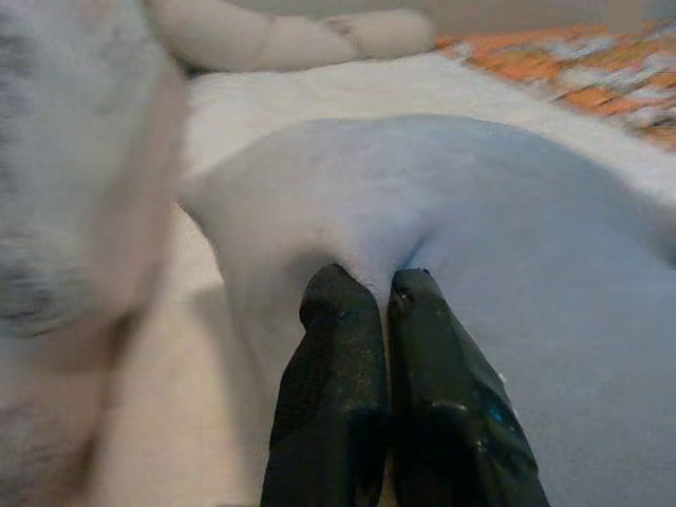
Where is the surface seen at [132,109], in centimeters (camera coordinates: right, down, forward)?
(-27.1, -19.3, 56.5)

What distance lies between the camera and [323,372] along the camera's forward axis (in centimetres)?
6.4

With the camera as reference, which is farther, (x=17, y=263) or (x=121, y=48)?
(x=121, y=48)

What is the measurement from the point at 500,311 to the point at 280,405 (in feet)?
0.220

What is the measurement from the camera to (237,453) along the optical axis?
29.6 centimetres

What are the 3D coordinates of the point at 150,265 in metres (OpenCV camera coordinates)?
(-0.189, 0.008, 0.433)

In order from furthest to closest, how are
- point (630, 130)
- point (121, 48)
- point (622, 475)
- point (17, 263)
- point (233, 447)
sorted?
point (630, 130) → point (121, 48) → point (233, 447) → point (17, 263) → point (622, 475)

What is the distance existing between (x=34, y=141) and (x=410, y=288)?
32.4 centimetres

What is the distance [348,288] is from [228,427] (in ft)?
0.884

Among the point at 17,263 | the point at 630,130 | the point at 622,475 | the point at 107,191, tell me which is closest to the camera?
the point at 622,475

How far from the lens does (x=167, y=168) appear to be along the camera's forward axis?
60.9cm

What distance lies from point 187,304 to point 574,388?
37.3 cm

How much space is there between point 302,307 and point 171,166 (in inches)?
23.82

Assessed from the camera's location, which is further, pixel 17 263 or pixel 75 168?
pixel 75 168

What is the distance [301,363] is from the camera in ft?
0.221

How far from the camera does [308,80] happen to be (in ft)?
3.294

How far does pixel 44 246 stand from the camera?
25.7 centimetres

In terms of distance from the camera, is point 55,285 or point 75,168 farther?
point 75,168

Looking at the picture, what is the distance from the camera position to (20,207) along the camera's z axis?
0.251m

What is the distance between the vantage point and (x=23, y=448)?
0.204 meters

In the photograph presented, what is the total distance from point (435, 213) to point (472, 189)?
0.027 metres

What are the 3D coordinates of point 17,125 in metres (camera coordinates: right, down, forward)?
(-0.211, -0.087, 0.284)

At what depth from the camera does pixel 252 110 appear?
84.8 cm
